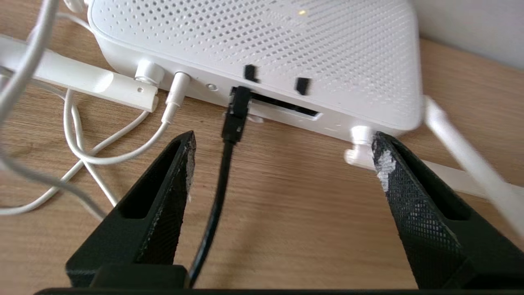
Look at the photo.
Prompt: In the picture, is the black plug at (240, 93) further left or further right than the router at (321, 54)?
Response: Left.

Prompt: Is the black plug at (240, 93) narrow enough to go between the gripper's fingers at their full opening of 30 millimeters?
Response: Yes.

